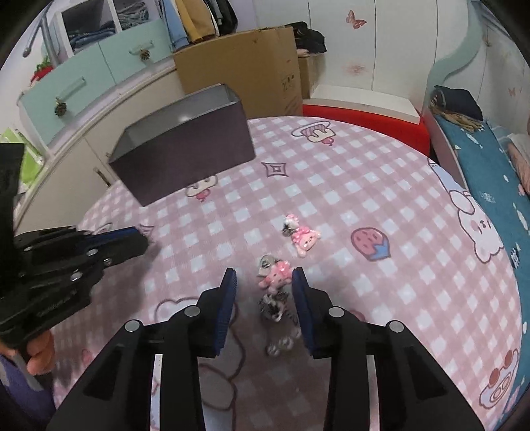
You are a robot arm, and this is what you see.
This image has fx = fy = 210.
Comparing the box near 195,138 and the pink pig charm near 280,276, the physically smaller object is the pink pig charm.
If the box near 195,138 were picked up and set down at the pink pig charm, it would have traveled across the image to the right.
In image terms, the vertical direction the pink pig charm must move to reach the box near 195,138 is up.
